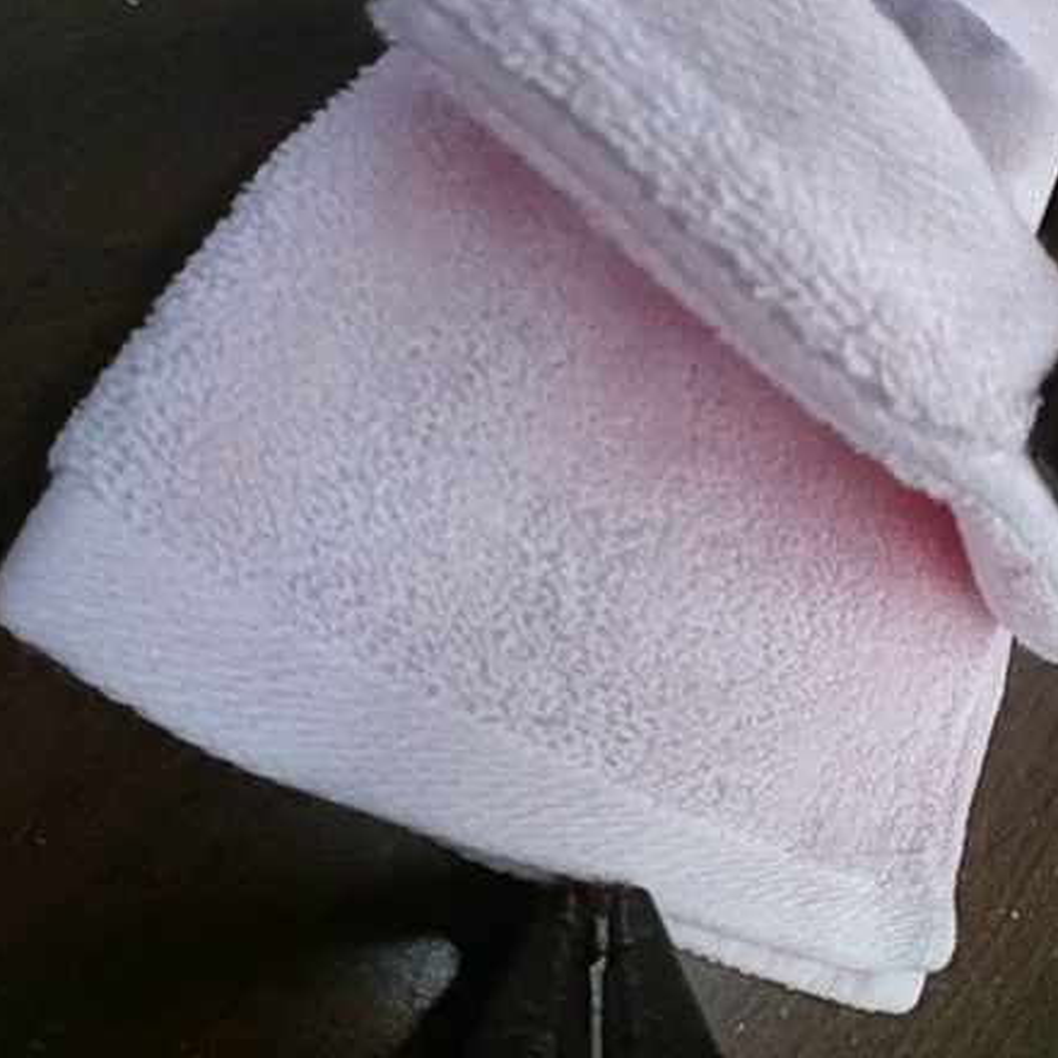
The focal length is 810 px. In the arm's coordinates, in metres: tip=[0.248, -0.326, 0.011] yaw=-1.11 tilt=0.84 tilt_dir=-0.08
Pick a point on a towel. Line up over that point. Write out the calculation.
Towel: pixel (707, 71)
Going straight down, the gripper lands at: (595, 924)
Offset right in the image: about -0.023 m (measured parallel to the ground, though from here the point appears right of the landing spot)
Offset up in the image: about 0.073 m
Image right, in the arm's axes = (cos(yaw), sin(yaw)) = (cos(-1.11), sin(-1.11)) = (0.445, -0.896)
Image up, in the arm's axes = (-sin(yaw), cos(yaw)) = (0.896, 0.445)
Move = offset right * image right + offset up * image up = -0.023 * (0.445, -0.896) + 0.073 * (0.896, 0.445) = (0.055, 0.053) m
New position = tip + move = (0.248, -0.326) + (0.055, 0.053) = (0.303, -0.273) m
Distance to move = sqrt(0.055^2 + 0.053^2) = 0.076 m
Lined up before moving (within 0.02 m)? 0.076 >= 0.02, so no
